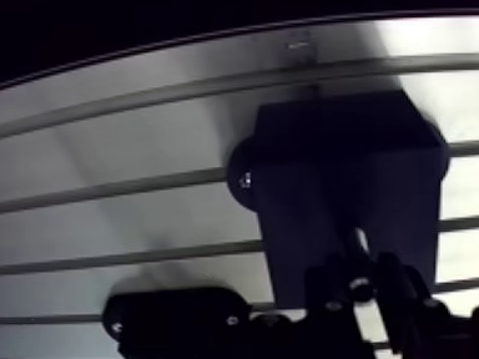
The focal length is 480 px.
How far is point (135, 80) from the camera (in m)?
0.228
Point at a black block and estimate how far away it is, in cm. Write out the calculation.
Position in the image: (311, 161)
Edges: (252, 211), (443, 179)
Apparent size = sqrt((443 - 252)^2 + (211 - 179)^2) = 194 px
True size ≈ 7.6 cm
Distance from the camera = focal length * true size / apparent size = 480 * 7.6 / 194 = 18.8 cm
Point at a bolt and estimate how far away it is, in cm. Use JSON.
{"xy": [357, 251], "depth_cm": 18.4}
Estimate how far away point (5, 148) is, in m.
0.250
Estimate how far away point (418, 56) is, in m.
0.222
